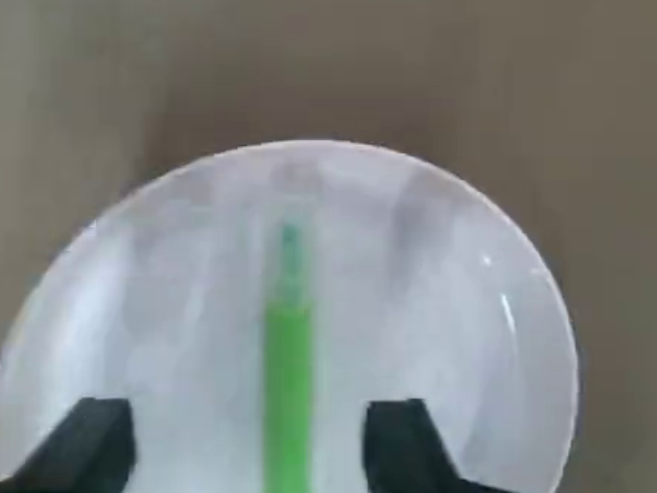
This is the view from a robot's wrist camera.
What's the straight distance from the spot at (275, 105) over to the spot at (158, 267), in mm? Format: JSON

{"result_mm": 60}

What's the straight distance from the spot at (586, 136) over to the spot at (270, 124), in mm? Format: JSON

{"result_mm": 107}

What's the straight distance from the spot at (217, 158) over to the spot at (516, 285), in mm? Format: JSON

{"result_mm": 103}

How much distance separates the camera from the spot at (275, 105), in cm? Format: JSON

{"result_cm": 17.3}

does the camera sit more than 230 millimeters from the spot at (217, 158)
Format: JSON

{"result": false}

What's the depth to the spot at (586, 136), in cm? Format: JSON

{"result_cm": 19.6}

